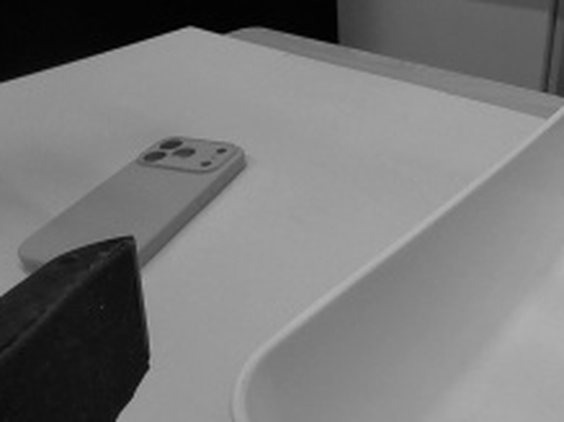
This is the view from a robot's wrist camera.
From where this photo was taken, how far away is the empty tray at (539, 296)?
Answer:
about 254 mm
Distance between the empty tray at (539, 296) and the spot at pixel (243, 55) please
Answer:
about 471 mm
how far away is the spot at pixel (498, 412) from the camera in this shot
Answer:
about 207 mm
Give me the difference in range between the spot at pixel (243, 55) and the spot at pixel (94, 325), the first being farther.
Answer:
about 559 mm
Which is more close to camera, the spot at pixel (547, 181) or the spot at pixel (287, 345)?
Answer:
the spot at pixel (287, 345)
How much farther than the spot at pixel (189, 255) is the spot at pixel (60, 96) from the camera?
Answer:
about 255 mm
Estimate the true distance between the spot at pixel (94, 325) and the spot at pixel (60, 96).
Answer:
about 555 mm
